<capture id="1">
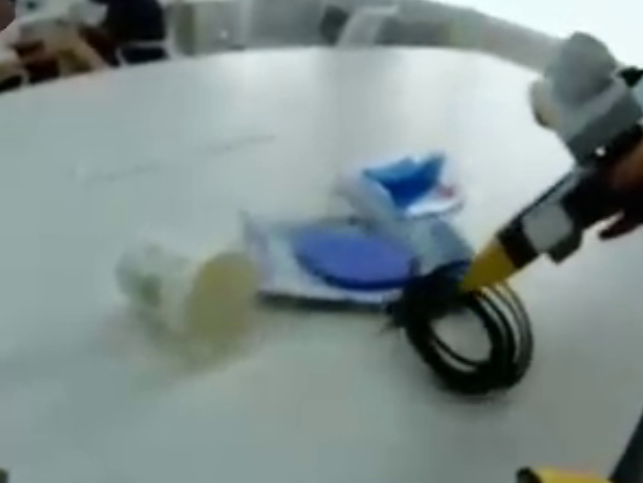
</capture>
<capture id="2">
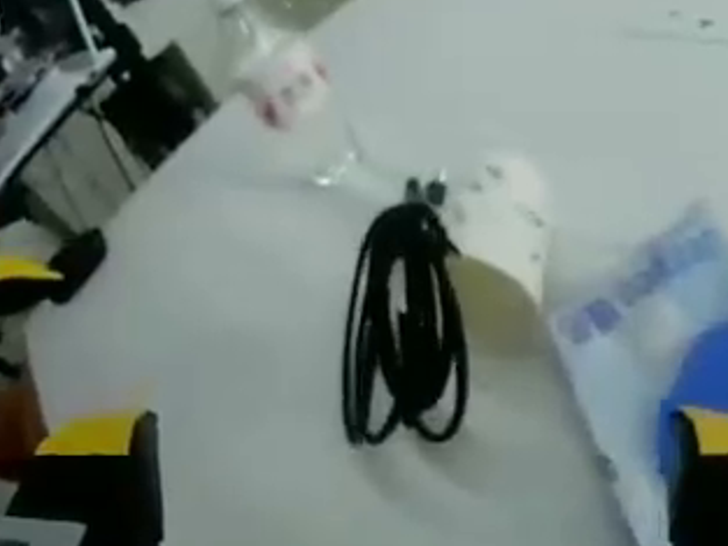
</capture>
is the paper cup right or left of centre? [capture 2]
right

